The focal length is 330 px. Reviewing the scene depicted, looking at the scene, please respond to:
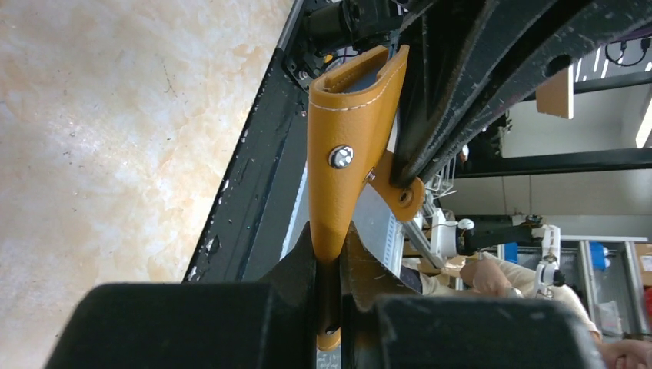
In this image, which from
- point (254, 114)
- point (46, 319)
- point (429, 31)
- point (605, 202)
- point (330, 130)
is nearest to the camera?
point (330, 130)

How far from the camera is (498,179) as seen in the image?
14.291 ft

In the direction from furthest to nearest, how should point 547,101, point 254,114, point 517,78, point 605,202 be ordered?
1. point 605,202
2. point 547,101
3. point 254,114
4. point 517,78

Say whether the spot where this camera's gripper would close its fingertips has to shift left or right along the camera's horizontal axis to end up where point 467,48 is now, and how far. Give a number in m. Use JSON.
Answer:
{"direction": "right", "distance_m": 0.050}

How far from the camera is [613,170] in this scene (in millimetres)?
3793

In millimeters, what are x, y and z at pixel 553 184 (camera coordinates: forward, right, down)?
(4090, 2764, 4)

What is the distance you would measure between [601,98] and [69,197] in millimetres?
5244

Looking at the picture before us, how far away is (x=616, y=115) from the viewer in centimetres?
388.9

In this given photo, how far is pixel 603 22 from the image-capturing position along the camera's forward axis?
10.9 cm

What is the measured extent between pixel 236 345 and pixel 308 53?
19.66 inches

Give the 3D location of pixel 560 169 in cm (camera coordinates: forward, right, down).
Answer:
(401.2, 279.8, -18.3)

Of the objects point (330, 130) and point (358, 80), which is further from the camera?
point (358, 80)

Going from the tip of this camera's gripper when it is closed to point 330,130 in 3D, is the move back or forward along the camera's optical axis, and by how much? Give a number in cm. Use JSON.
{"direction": "back", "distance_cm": 7.0}

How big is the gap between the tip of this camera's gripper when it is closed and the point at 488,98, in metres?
0.085

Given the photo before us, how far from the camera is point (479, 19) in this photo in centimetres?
11.5

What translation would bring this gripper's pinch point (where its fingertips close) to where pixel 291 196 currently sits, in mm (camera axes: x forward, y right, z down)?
(296, -53, -3)

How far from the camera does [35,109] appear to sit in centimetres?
21.2

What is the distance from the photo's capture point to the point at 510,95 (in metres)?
0.131

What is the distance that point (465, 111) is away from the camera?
0.453 ft

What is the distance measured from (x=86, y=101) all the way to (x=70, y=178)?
57 mm

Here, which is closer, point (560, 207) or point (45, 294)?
point (45, 294)

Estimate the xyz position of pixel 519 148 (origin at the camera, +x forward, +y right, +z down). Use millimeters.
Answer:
(4306, 2451, -467)

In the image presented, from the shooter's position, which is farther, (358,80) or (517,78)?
(517,78)

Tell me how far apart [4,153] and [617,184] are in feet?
16.411

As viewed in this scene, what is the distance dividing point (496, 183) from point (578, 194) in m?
0.912

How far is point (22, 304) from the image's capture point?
0.204 metres

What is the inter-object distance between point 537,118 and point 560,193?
3.283 ft
